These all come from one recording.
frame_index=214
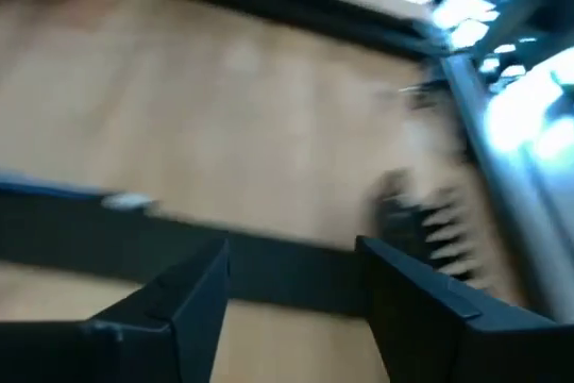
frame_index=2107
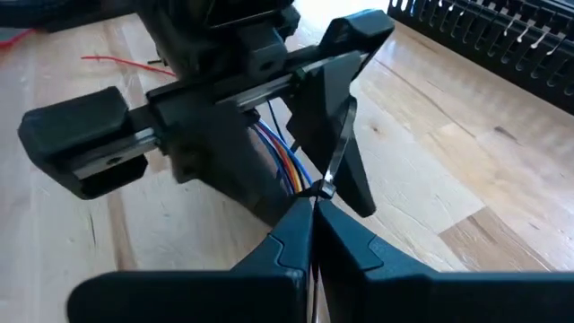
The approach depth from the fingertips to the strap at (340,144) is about 31 millimetres.
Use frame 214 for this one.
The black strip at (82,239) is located 175 millimetres from the end effector's fingertips.
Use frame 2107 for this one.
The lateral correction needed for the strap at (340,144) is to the right.
